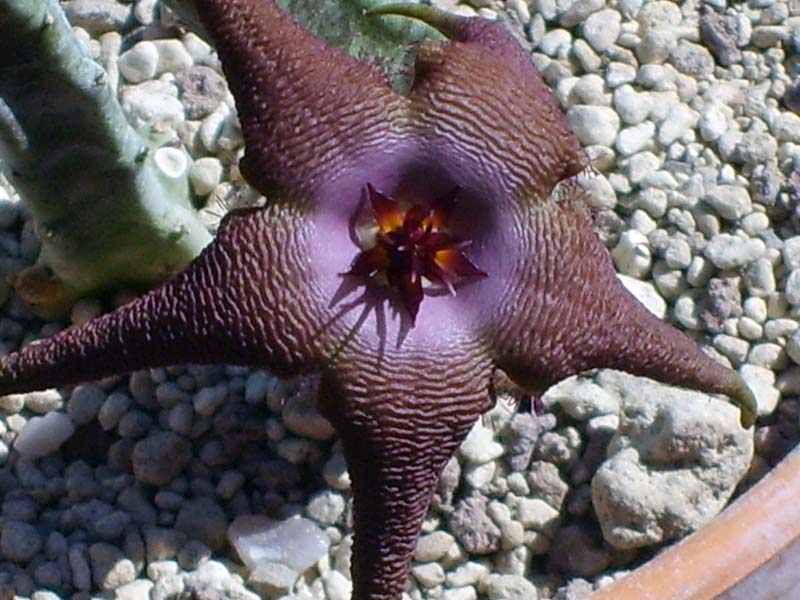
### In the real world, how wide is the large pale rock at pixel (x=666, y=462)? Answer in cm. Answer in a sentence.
A grasp on the large pale rock at pixel (x=666, y=462) requires a jaw opening of about 2.4 cm.

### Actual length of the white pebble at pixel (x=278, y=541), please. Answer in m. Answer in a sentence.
The maximum extent of the white pebble at pixel (x=278, y=541) is roughly 0.014 m.

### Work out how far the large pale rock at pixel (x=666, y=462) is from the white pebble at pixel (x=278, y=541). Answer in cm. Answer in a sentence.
The real-world distance between the large pale rock at pixel (x=666, y=462) and the white pebble at pixel (x=278, y=541) is approximately 5.6 cm.

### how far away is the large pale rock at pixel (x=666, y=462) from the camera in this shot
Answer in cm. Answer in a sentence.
The range from the camera to the large pale rock at pixel (x=666, y=462) is 31.1 cm.

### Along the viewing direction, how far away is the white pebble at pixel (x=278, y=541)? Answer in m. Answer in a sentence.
Seen from the camera, the white pebble at pixel (x=278, y=541) lies at a depth of 0.305 m.

